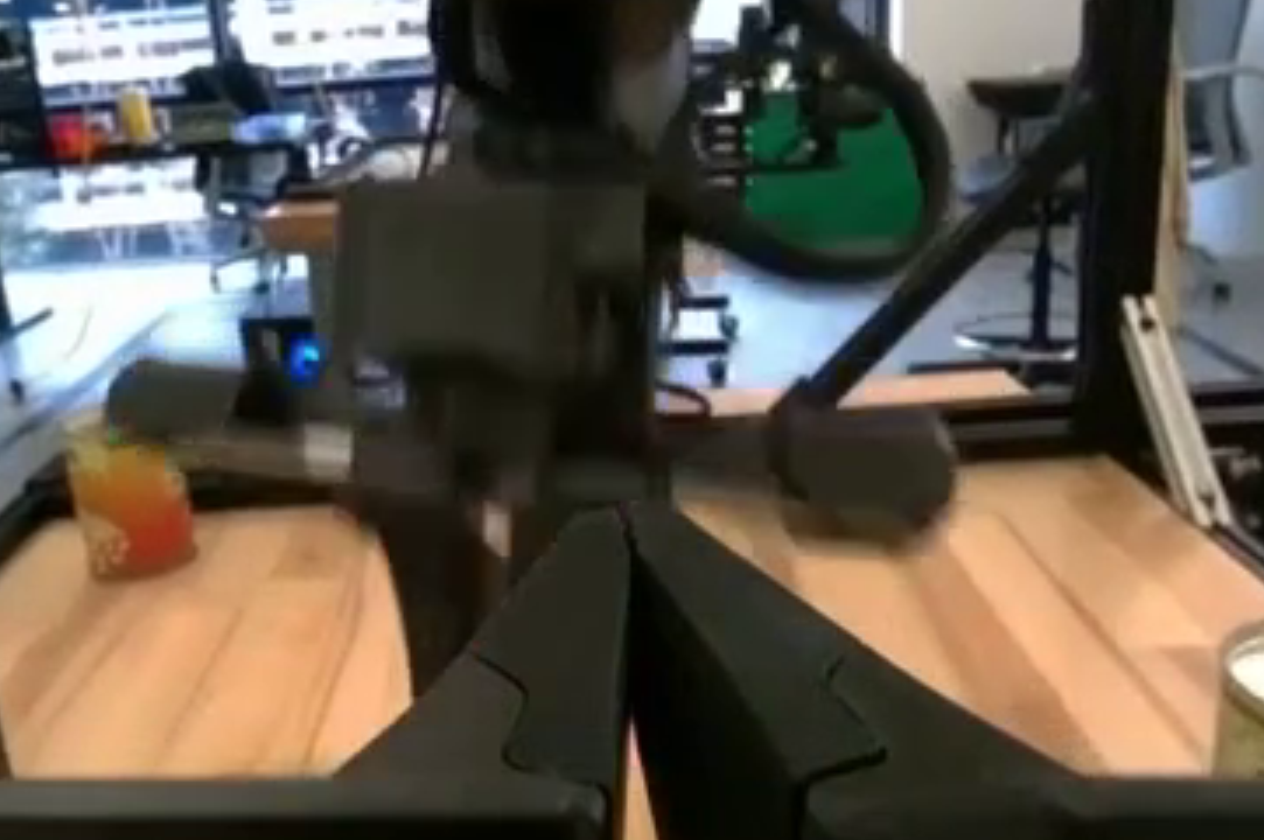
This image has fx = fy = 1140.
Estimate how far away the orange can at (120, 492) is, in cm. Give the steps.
Actual size ≈ 6.2 cm
Opposite edges: (76, 503), (182, 479)
Size in pixels = √((182 - 76)² + (503 - 479)²) = 109 px
Distance from the camera = focal length · actual size / size in pixels = 1140 · 6.2 / 109 = 64.8 cm
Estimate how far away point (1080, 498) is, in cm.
69.6
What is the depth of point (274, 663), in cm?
58.8
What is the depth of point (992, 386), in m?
0.86
